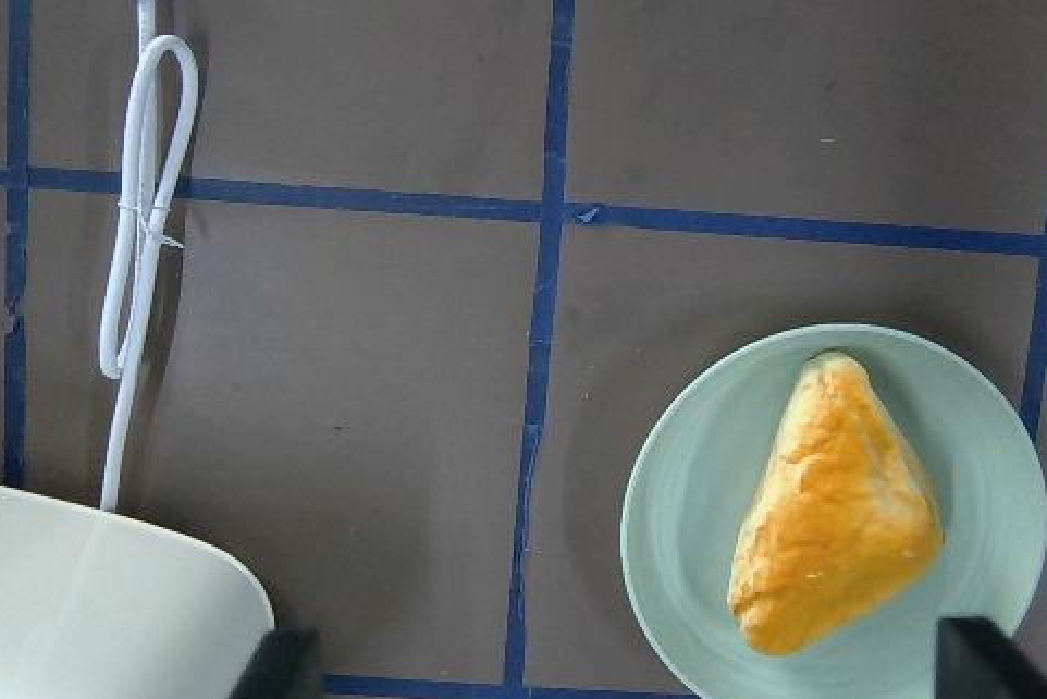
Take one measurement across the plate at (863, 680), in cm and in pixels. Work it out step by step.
Actual size ~ 19.8 cm
Edges: (673, 669), (990, 383)
Apparent size = sqrt((990 - 673)**2 + (669 - 383)**2) = 427 px
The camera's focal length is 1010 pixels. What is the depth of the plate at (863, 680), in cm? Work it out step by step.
Depth = focal length * actual size / apparent size = 1010 * 19.8 / 427 = 46.8 cm
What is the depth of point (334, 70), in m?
0.457
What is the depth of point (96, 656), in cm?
36.8
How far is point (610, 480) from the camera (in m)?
0.484
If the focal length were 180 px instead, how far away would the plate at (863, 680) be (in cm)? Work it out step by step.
Depth = focal length * actual size / apparent size = 180 * 19.8 / 427 = 8.3 cm
